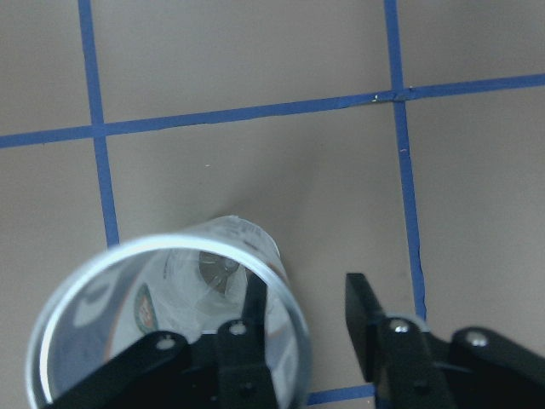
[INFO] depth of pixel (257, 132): 315 millimetres.
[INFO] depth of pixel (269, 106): 315 millimetres.
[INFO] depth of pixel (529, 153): 325 millimetres.
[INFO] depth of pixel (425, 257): 322 millimetres.
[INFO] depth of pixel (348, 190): 319 millimetres.
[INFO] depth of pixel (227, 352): 100 millimetres.
